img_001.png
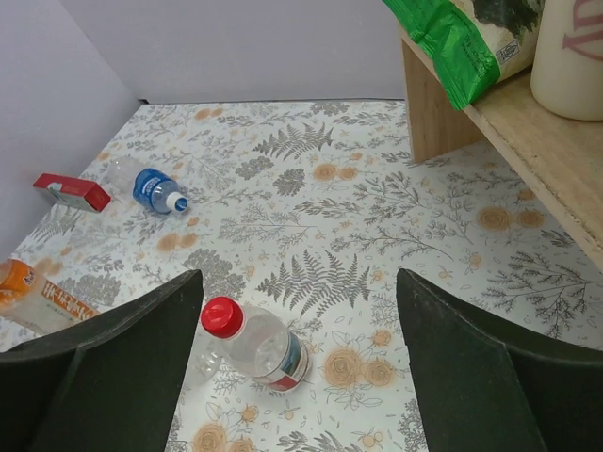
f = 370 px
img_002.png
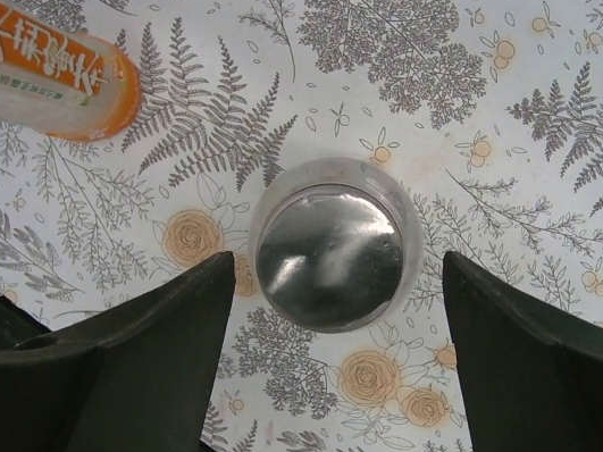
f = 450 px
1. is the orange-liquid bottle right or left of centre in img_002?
left
